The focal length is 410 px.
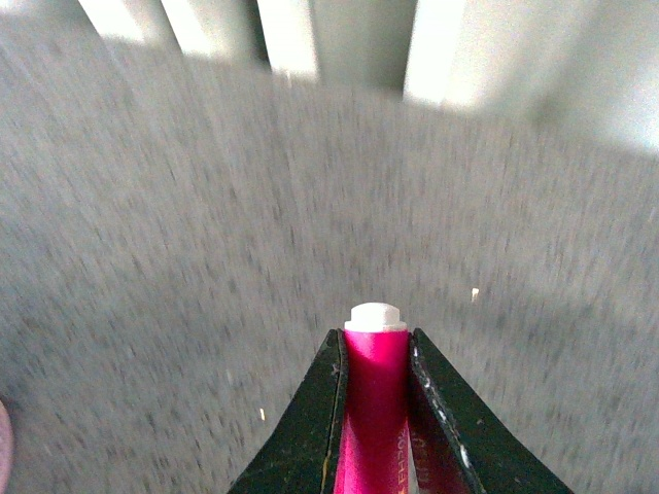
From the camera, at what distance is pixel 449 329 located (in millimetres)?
182

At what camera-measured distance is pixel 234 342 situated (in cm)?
18.5

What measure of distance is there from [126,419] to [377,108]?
212mm

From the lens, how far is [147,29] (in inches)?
11.70

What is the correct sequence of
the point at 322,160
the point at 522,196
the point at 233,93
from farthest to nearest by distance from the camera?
the point at 233,93
the point at 322,160
the point at 522,196

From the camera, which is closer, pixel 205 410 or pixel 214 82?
pixel 205 410

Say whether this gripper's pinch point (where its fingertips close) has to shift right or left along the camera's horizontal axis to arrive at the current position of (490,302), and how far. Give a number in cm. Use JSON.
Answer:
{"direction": "right", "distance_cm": 6.5}

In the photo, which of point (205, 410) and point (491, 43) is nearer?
point (205, 410)

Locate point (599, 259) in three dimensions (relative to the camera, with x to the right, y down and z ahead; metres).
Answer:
(0.128, 0.004, 0.193)

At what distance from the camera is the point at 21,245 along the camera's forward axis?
22.3 centimetres

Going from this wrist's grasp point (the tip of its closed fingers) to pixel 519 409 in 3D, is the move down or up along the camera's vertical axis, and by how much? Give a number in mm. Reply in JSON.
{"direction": "down", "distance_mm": 41}

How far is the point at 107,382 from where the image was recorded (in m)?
0.18

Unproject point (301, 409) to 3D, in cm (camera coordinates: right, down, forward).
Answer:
(-0.5, 2.7, 7.1)

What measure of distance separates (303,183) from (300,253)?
4.5cm

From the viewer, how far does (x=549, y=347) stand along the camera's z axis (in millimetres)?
175

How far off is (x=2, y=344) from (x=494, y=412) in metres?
0.23

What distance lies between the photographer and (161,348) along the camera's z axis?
18.7cm

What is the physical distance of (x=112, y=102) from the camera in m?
0.27

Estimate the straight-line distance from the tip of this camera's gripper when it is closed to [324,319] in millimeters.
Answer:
88

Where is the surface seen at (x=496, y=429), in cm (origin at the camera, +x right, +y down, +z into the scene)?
(2.7, 2.9, 6.7)

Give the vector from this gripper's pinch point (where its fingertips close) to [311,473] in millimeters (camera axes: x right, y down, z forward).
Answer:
(-10, 9, -42)

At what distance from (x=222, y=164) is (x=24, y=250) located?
0.384ft

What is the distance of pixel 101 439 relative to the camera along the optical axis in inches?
6.66

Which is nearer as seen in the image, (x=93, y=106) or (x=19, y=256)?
(x=19, y=256)

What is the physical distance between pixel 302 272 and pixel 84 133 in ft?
0.59

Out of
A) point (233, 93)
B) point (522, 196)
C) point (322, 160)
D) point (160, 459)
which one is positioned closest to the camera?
point (160, 459)

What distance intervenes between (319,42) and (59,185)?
187 millimetres
